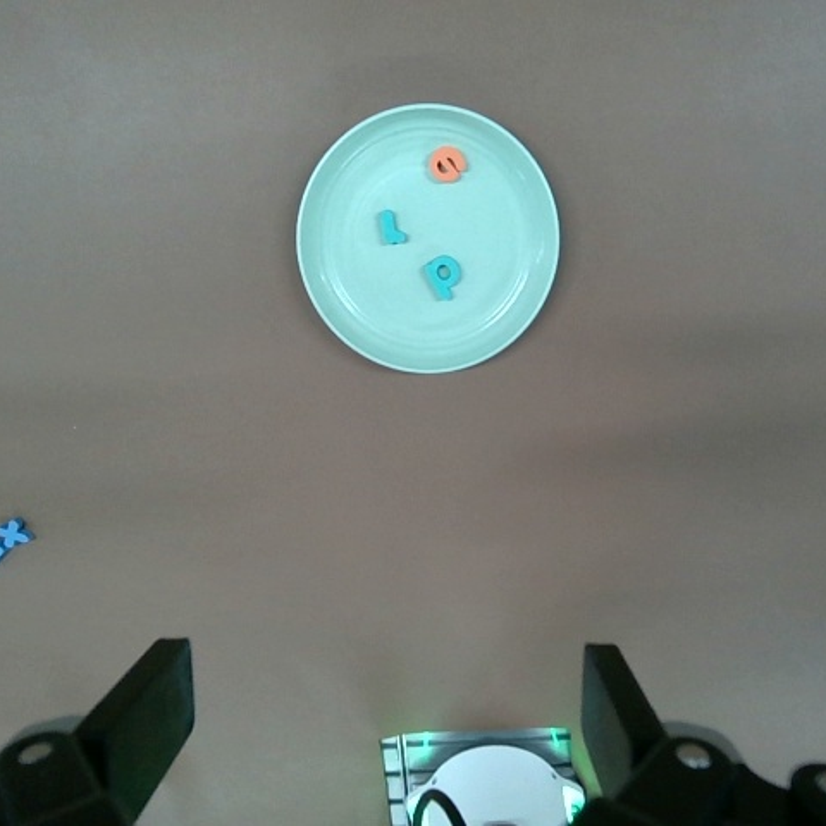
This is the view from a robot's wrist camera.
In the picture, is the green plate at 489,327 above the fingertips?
Yes.
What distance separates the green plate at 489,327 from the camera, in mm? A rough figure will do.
Approx. 538 mm.
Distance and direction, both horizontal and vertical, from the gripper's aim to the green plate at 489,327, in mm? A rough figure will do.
Right: 56 mm, then up: 87 mm.
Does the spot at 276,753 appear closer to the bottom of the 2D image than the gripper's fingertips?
Yes.
